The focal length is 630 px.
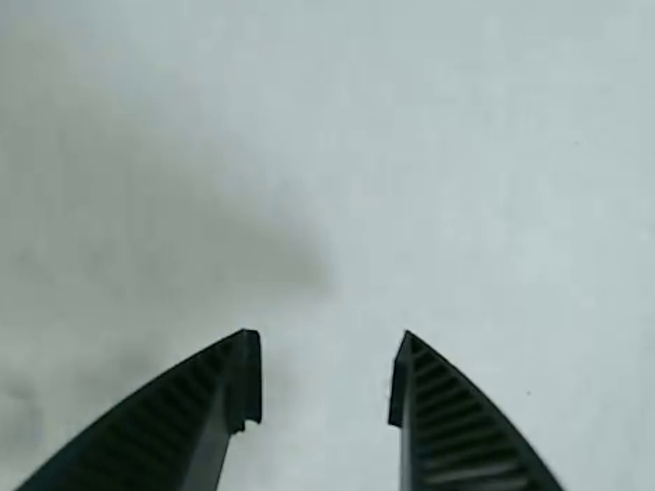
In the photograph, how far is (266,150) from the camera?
14.2 cm

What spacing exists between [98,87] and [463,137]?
8.3 cm

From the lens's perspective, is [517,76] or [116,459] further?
[517,76]

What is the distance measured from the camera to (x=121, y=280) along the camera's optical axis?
0.453 ft

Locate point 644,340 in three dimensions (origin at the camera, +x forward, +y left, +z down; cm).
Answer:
(16.3, -7.7, 2.3)

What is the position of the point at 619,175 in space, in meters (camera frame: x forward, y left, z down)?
(0.159, -0.069, -0.017)

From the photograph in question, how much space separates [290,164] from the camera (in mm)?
144

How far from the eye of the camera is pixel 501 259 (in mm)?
155

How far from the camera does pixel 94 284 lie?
13.7 cm

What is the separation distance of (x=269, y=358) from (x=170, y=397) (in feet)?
0.136

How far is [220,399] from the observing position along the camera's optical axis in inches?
4.38

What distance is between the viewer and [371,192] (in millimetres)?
148

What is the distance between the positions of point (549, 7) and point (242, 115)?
0.075 meters

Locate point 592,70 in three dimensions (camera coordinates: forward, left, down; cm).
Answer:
(15.6, -6.2, -4.1)

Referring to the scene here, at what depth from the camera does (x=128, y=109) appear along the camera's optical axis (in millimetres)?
136

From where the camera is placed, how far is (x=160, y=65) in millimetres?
137

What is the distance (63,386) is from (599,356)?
12.7cm

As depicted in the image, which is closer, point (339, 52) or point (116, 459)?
point (116, 459)

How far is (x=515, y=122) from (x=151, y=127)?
8.4 centimetres
